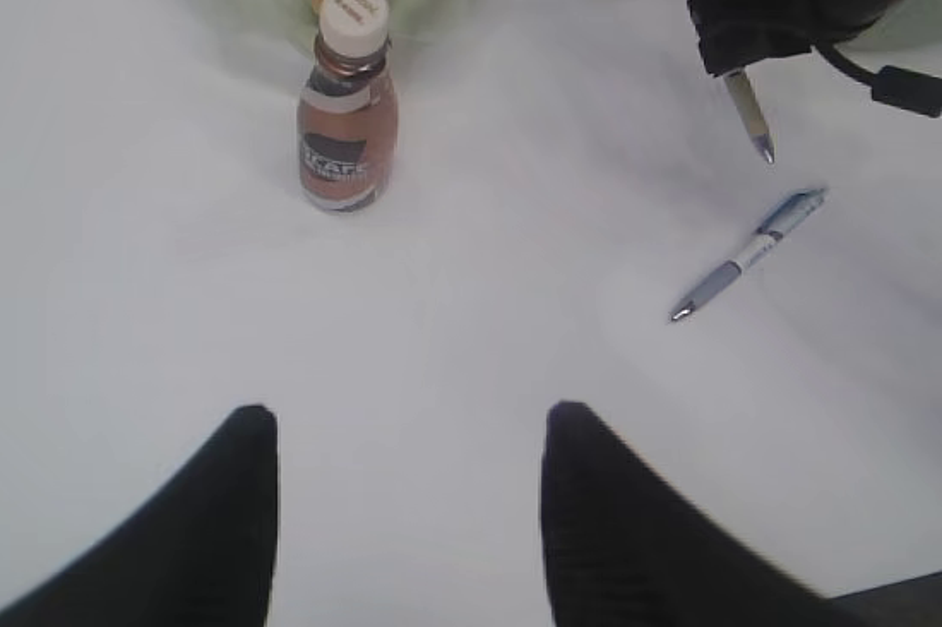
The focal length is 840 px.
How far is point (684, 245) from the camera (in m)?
0.539
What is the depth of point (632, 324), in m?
0.515
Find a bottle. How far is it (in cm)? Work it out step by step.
Pixel: (350, 103)
Edge pixels: (302, 97), (394, 97)
Size in the image = 394 − 302 = 92 px
True size ≈ 4.9 cm
Depth = focal length × true size ÷ size in the image = 840 × 4.9 ÷ 92 = 44.7 cm
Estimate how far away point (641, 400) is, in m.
0.497
